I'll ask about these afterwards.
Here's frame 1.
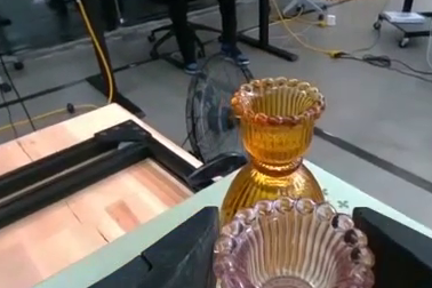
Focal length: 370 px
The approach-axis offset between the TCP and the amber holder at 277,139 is 1.7 in.
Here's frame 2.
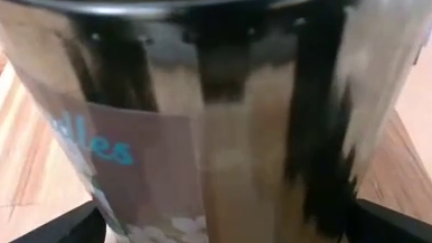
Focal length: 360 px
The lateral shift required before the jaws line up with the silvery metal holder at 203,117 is 0.4 in left.
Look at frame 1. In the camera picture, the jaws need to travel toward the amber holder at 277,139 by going up.
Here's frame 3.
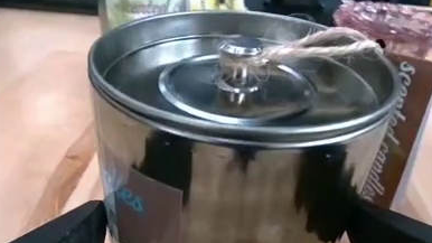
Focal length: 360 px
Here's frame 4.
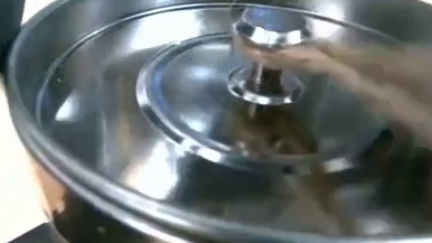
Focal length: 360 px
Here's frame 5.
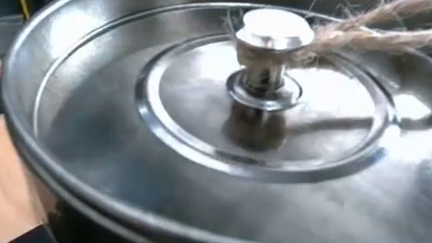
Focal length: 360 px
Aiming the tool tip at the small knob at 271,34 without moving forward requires 0.2 in right and 2.0 in up.
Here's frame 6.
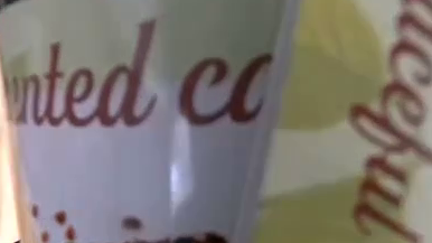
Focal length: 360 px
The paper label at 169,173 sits 2.6 in from the gripper's fingertips.
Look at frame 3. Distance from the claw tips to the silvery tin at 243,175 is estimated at 1.6 in.
